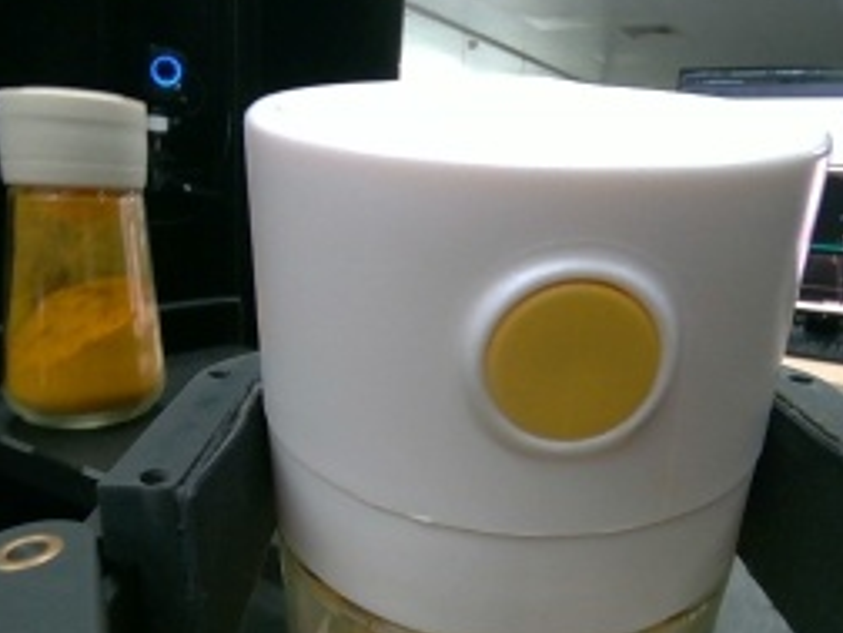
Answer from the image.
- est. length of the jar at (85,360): 12.4 cm.
